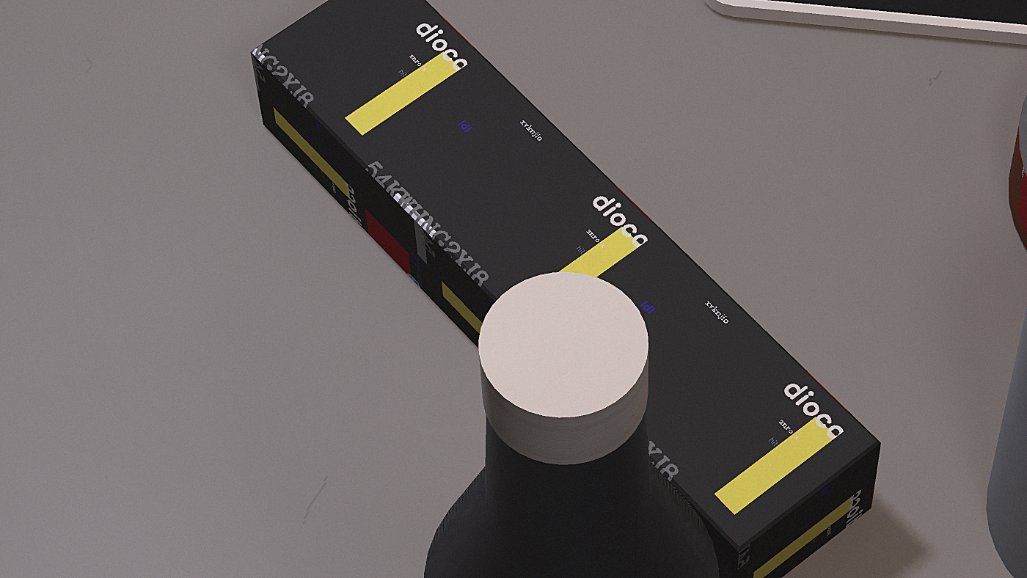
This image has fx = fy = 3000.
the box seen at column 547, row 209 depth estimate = 30.6 inches
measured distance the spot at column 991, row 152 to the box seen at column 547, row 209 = 5.2 inches
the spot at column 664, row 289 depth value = 30.1 inches
